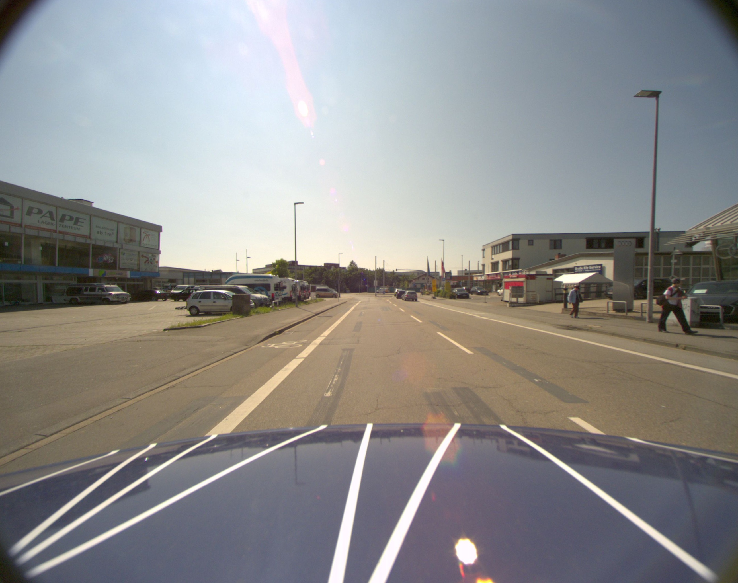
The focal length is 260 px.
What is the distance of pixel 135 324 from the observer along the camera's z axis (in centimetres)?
1368

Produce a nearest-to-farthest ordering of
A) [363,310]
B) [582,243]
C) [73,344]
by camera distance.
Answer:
[73,344] → [363,310] → [582,243]

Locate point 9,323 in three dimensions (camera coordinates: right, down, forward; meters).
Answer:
(-20.34, 1.65, 14.62)

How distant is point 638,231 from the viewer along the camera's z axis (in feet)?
147

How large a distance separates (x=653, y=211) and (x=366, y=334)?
12.3m

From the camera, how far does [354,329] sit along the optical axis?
11.1 meters

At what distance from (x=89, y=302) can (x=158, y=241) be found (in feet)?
47.4

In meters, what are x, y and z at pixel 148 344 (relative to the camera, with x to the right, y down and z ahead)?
(-6.79, 1.53, 7.94)

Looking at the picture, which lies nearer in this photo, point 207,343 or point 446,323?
point 207,343

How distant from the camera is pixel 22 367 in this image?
593cm

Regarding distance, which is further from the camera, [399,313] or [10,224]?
[10,224]

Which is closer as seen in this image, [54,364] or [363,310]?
[54,364]

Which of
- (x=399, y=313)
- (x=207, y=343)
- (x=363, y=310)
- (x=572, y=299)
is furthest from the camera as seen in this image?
(x=363, y=310)

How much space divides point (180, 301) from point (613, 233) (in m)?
68.9

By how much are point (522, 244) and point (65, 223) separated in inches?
2424

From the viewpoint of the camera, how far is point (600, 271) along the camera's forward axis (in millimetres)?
27761

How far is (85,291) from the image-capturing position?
2686 centimetres

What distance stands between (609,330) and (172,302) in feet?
128

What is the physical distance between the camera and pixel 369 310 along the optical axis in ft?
71.1

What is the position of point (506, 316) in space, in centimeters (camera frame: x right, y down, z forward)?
(835, 139, 1588)

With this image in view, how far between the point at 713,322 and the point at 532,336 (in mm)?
7263

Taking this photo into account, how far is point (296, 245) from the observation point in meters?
22.6

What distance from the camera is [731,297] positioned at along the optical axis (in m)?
9.49
